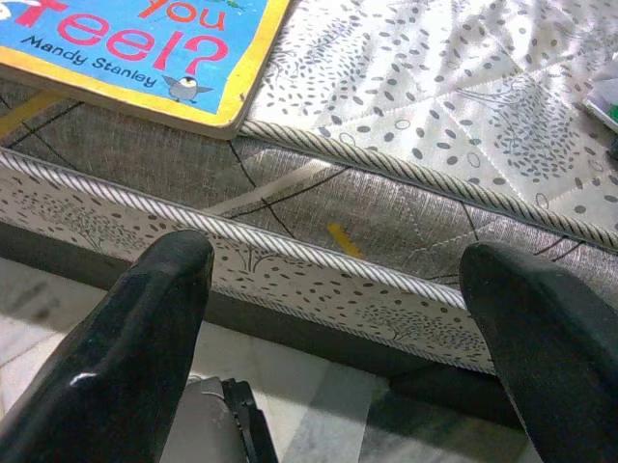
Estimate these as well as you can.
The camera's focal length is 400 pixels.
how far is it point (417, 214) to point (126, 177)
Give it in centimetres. ~17.4 cm
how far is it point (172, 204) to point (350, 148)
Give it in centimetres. ~11.6 cm
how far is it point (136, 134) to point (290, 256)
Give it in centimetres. ~11.6 cm
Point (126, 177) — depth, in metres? 0.237 m or so.
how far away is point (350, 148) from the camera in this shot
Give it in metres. Approximately 0.212 m.
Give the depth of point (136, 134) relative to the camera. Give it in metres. It's 0.213 m away.
